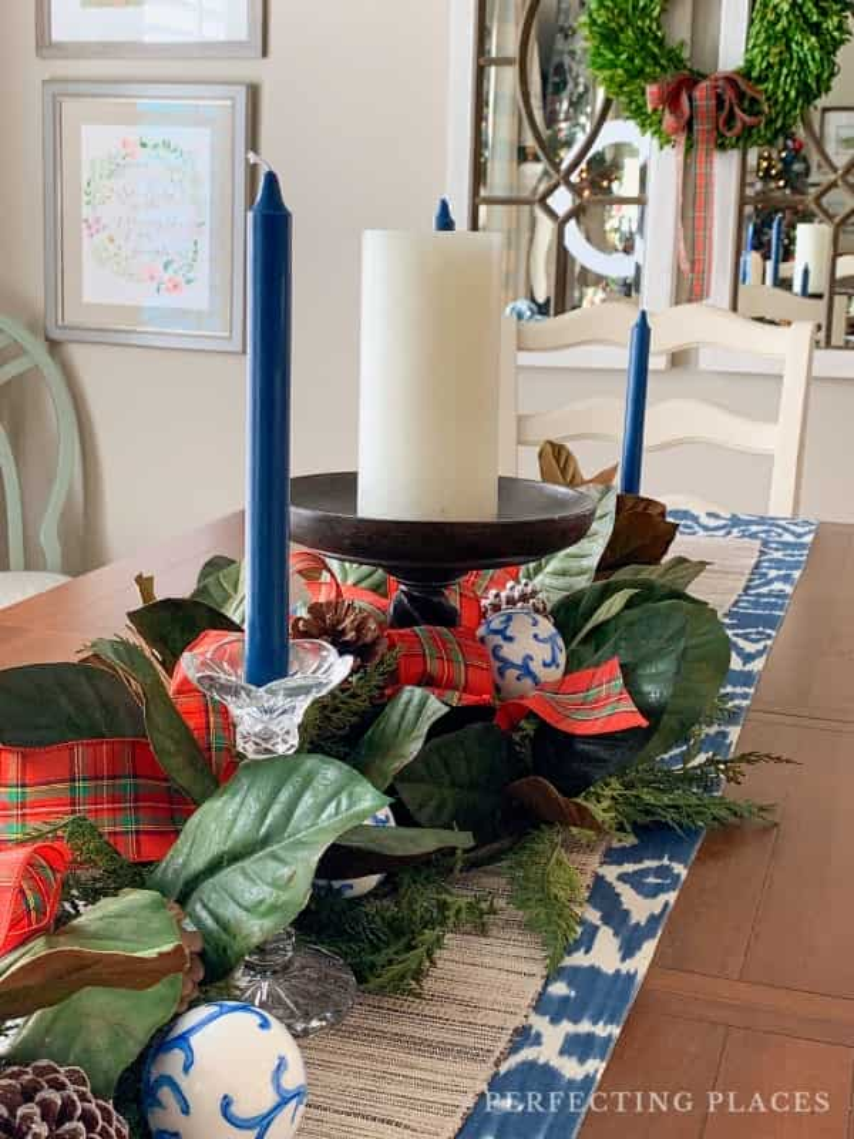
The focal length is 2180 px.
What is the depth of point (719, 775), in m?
1.481
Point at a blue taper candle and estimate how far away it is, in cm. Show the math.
Location: (266, 433)
Endpoints: (266, 164), (266, 681)
Size in pixels = 681 - 164 = 517 px
Real size ≈ 25.7 cm
Distance from the camera = focal length * real size / size in pixels = 2180 * 25.7 / 517 = 108.4 cm
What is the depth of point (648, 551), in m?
1.706
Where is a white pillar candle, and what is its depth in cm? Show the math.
Location: (430, 376)
Endpoints: (427, 518), (433, 234)
Size in pixels = sqrt((433 - 427)^2 + (518 - 234)^2) = 284 px
Real size ≈ 17.4 cm
Distance from the camera = focal length * real size / size in pixels = 2180 * 17.4 / 284 = 133.6 cm
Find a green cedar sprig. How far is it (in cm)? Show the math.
Location: (678, 795)
Endpoints: (585, 805), (790, 762)
Size in pixels = sqrt((790 - 585)^2 + (805 - 762)^2) = 209 px
Real size ≈ 13.6 cm
Distance from the camera = focal length * real size / size in pixels = 2180 * 13.6 / 209 = 141.9 cm
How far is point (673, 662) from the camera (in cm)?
137.5
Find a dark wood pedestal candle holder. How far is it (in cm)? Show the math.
Location: (439, 540)
Endpoints: (293, 540), (587, 531)
Size in pixels = sqrt((587 - 293)^2 + (540 - 531)^2) = 294 px
Real size ≈ 17.8 cm
Distance from the camera = focal length * real size / size in pixels = 2180 * 17.8 / 294 = 132.0 cm
